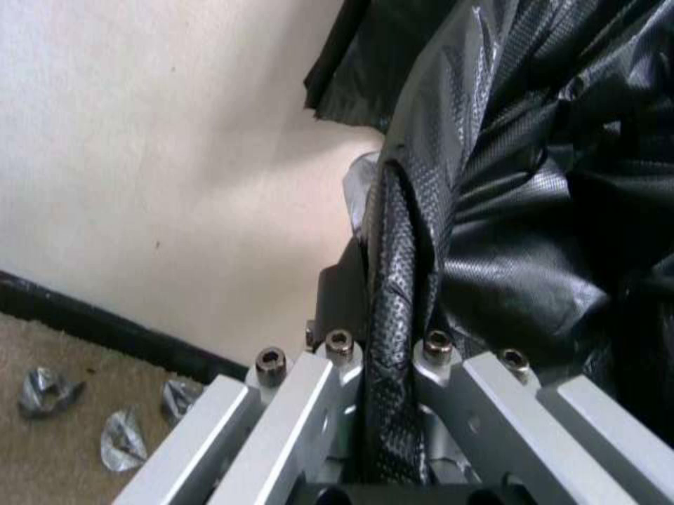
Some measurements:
point-to-point distance the bag at 390,294–the spot at 302,35: 23 cm
estimated depth of the bag at 390,294: 10 cm
the spot at 149,224 z distance from camera: 37 cm
depth of the spot at 10,188: 33 cm
